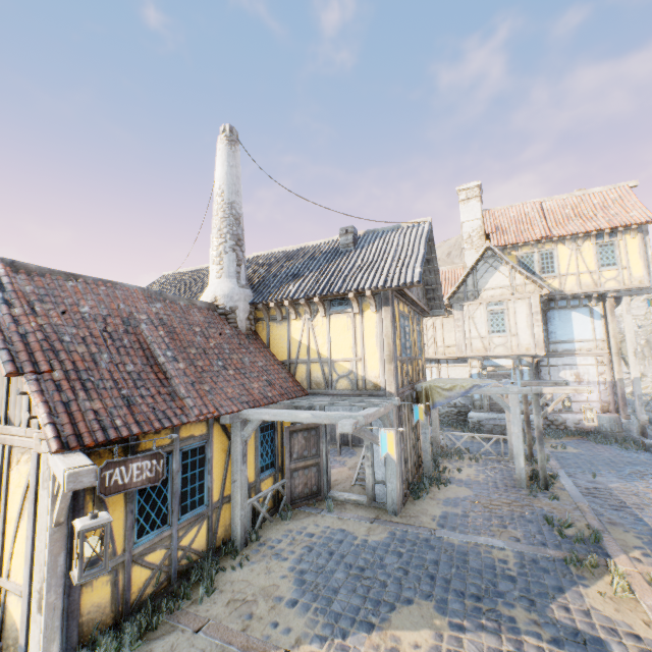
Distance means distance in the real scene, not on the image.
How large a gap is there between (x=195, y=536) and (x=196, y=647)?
1877mm

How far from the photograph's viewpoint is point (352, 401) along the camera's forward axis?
27.1 ft

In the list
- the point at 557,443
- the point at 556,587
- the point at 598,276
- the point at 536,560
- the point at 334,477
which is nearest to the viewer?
the point at 556,587

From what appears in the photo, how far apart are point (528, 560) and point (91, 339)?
9.09 metres

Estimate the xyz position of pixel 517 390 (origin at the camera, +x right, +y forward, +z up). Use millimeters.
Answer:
(5814, 9922, -1969)

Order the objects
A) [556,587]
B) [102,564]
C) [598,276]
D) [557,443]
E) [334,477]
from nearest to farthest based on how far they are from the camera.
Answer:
[102,564] → [556,587] → [334,477] → [557,443] → [598,276]

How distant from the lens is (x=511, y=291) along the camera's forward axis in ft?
56.6

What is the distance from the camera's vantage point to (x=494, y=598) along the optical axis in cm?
534

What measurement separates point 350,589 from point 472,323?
15.2 metres

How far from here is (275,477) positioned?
8.80 metres

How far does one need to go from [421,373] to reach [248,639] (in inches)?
394

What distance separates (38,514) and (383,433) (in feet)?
16.5

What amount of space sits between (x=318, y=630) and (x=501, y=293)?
56.0 ft

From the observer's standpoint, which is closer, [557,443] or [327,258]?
[327,258]

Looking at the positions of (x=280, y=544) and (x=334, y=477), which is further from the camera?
(x=334, y=477)

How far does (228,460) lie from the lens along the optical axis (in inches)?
284

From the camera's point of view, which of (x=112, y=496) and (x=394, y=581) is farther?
(x=394, y=581)

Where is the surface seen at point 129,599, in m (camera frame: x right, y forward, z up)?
(-3.03, 5.04, -4.23)

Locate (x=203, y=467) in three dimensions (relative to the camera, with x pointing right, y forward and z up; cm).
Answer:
(-248, 659, -285)

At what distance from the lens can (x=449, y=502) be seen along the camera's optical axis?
893 centimetres

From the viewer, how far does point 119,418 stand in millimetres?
4902

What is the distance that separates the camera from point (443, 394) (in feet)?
35.4

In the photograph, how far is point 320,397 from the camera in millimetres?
9141
